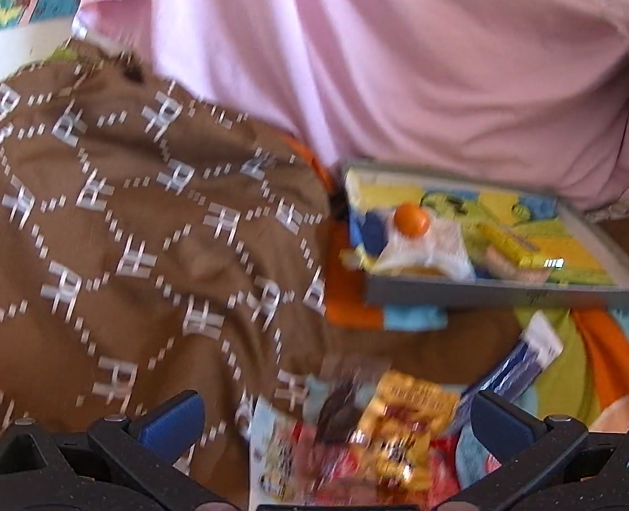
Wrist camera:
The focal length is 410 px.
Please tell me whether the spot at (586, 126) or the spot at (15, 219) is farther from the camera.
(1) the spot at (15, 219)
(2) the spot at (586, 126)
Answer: (2)
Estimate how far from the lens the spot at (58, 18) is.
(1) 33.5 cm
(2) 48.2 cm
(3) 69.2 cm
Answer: (2)
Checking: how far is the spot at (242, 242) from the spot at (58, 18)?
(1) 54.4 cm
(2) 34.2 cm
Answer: (1)
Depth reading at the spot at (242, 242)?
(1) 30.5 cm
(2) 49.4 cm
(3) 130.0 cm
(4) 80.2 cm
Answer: (1)
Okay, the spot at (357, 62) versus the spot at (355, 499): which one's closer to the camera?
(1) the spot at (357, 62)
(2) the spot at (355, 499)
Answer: (2)
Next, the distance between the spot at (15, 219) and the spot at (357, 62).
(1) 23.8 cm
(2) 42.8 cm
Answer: (2)
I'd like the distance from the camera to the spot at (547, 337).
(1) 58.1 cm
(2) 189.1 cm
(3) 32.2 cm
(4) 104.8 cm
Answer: (3)
